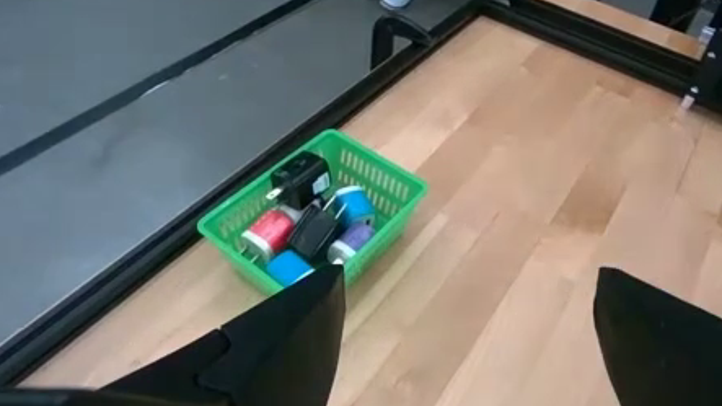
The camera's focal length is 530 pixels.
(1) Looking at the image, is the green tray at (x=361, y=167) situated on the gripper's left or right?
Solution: left
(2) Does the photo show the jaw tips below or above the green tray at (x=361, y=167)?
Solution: below
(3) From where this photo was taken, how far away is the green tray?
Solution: 47.5cm
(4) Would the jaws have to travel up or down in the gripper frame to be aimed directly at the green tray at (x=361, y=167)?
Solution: down
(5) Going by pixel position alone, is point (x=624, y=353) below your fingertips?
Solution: yes
